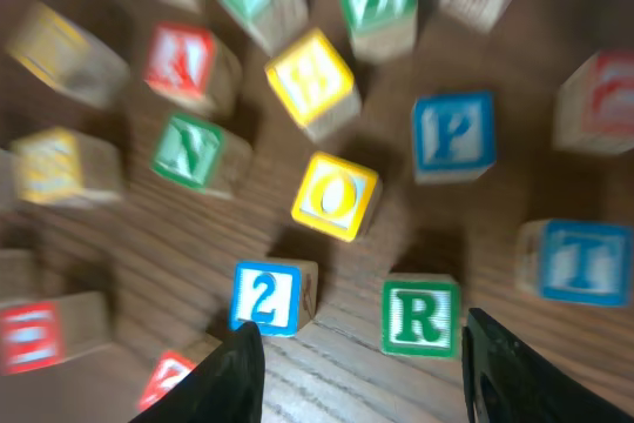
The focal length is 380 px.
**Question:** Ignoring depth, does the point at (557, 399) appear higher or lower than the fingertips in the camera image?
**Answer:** Lower.

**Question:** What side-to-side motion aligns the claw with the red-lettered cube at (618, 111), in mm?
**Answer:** 102 mm right.

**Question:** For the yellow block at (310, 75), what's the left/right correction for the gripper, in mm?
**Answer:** 19 mm left.

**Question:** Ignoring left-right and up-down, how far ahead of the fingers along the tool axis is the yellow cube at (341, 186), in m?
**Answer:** 0.079 m.

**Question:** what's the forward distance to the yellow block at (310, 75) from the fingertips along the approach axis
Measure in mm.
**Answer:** 103 mm.

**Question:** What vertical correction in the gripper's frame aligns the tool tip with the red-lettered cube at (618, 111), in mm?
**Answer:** 45 mm up.

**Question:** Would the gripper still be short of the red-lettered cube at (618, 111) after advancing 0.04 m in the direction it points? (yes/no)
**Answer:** Yes.

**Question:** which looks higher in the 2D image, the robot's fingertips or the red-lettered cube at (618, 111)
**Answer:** The red-lettered cube at (618, 111).

